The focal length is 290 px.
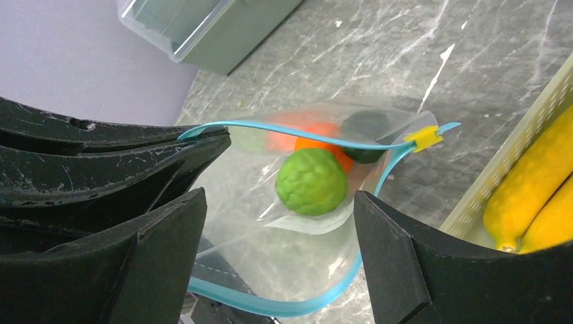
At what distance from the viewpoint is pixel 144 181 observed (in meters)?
0.143

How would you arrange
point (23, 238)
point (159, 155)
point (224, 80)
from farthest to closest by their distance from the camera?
point (224, 80) > point (159, 155) > point (23, 238)

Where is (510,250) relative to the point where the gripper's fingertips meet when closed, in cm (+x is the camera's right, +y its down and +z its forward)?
(17.1, 5.0, 7.0)

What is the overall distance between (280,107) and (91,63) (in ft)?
1.283

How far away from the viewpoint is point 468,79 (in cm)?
33.1

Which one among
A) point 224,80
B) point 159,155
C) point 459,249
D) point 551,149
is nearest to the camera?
point 459,249

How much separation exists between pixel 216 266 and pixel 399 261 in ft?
1.554

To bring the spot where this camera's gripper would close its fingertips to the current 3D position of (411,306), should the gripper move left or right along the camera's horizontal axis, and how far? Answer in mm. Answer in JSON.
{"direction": "right", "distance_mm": 38}

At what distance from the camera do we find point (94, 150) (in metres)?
0.120

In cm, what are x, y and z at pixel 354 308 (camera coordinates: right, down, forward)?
(7.7, 18.2, 35.7)

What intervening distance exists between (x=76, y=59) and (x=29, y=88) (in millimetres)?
92

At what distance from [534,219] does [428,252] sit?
0.254 m

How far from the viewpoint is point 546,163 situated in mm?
248

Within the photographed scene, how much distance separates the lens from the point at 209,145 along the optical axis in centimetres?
16.7

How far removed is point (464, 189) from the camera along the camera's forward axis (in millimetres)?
313

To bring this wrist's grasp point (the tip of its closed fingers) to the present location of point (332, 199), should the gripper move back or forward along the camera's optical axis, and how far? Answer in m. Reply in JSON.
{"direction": "forward", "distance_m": 0.133}

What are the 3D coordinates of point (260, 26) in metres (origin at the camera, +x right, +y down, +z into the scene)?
(-0.055, -0.236, 0.513)

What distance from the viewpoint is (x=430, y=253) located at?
0.068 meters

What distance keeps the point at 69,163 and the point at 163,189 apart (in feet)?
0.176

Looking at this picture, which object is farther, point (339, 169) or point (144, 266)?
point (339, 169)

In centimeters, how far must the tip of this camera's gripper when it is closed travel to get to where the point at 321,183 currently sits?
13.3

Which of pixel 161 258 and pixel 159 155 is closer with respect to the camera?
pixel 161 258

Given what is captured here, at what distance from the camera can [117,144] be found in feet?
0.421

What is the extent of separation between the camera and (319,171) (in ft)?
0.920

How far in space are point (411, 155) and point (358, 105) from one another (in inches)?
4.02

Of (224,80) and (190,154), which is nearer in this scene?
(190,154)

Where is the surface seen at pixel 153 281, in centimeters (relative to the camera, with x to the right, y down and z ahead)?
(-4.4, 3.8, 9.2)
